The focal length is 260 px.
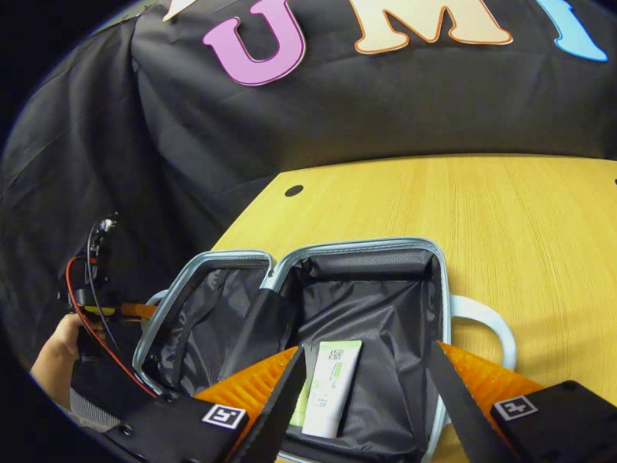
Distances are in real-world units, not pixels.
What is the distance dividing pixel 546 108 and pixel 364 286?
65.4 cm

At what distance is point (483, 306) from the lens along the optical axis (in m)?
0.214

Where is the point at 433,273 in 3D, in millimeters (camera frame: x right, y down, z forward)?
(155, 61, 284)

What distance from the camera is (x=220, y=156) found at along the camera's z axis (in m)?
0.819

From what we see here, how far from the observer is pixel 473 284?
0.292 m

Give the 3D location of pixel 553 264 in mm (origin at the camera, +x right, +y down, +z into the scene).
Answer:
(366, 54, 242)

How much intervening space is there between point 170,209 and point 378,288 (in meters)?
0.815

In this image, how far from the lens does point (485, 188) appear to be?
1.422ft

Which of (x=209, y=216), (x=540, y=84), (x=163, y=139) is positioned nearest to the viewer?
(x=540, y=84)

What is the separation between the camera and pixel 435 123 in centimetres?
51.2

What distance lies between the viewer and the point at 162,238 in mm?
802

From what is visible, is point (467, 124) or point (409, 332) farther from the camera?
point (467, 124)

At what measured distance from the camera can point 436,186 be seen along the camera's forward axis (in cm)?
49.6

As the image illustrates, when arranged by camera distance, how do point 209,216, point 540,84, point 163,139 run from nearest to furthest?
point 540,84 → point 163,139 → point 209,216

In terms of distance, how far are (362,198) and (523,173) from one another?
409 mm

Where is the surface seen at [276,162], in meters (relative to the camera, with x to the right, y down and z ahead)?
(-0.110, -0.248, 0.777)

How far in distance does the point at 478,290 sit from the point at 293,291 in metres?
0.265

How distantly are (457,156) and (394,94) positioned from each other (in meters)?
0.259

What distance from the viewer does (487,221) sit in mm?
366

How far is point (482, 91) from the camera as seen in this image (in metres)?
0.394

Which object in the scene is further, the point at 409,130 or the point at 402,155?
the point at 402,155

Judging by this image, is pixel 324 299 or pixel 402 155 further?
pixel 402 155

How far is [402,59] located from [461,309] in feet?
1.914
